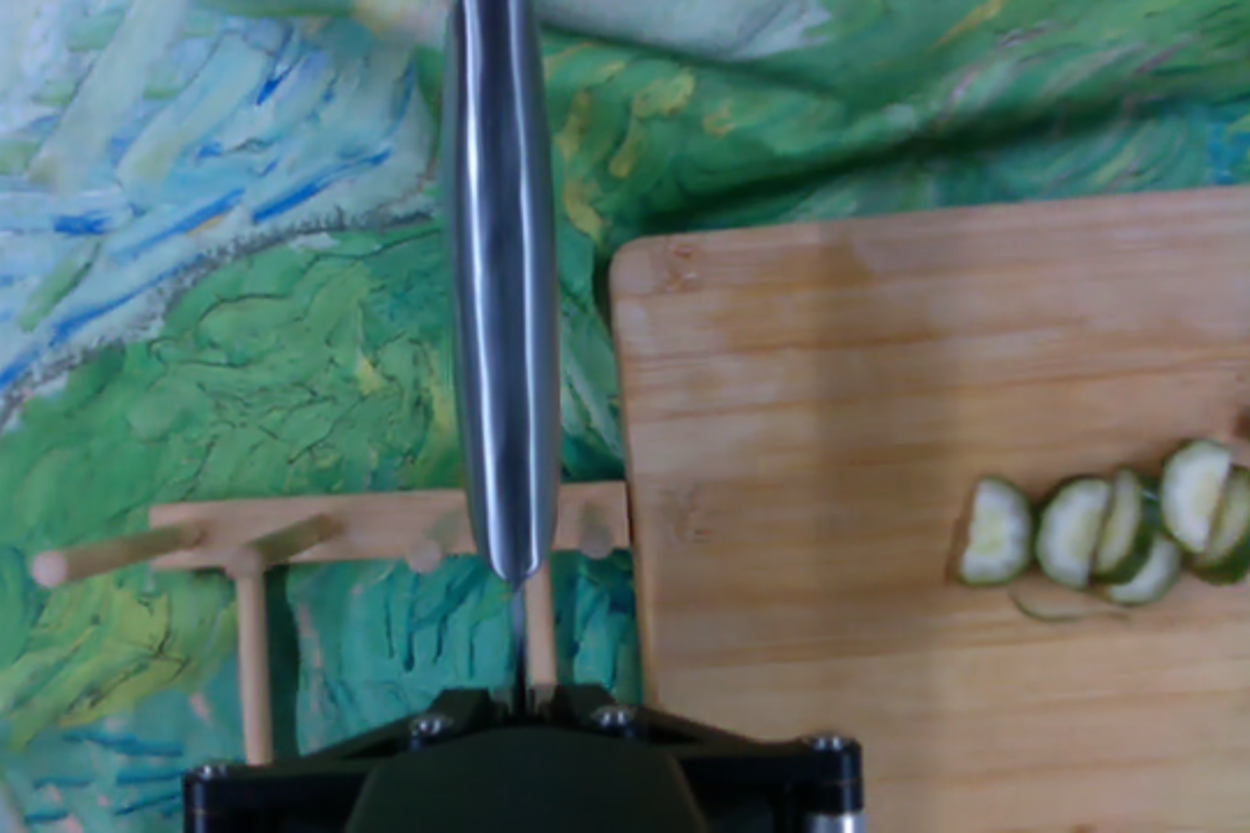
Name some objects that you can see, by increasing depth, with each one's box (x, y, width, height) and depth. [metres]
- cucumber slice: [1160, 440, 71, 115], 0.324 m
- cucumber slice: [1104, 532, 79, 74], 0.324 m
- cucumber slice: [1093, 470, 67, 113], 0.325 m
- cucumber slice: [1035, 477, 76, 113], 0.327 m
- cucumber slice: [958, 477, 74, 108], 0.331 m
- wooden rack: [32, 481, 598, 285], 0.342 m

